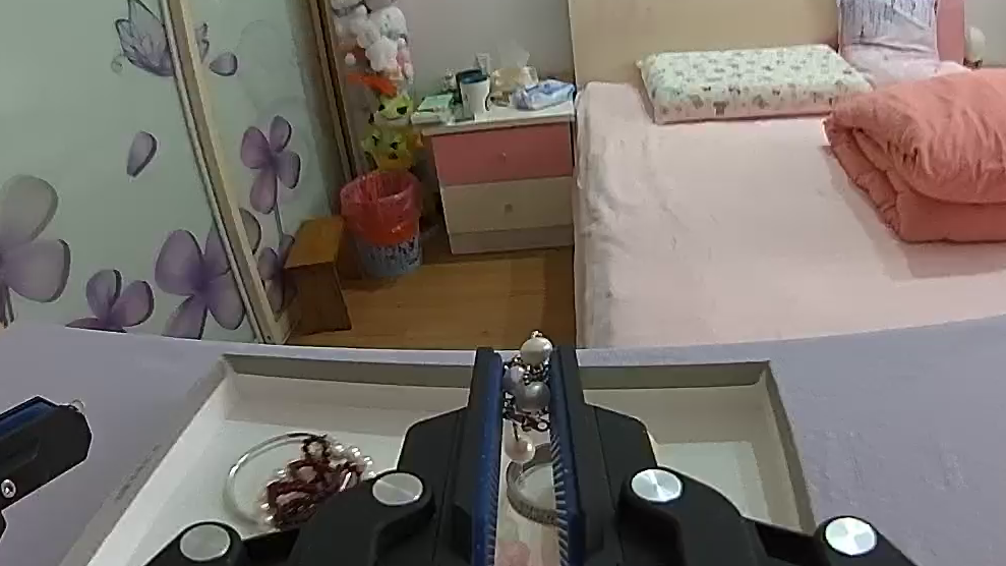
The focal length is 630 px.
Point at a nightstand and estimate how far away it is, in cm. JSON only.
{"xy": [501, 165], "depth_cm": 193.8}
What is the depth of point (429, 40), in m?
2.155
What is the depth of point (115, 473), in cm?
29.8
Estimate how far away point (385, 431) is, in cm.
32.8
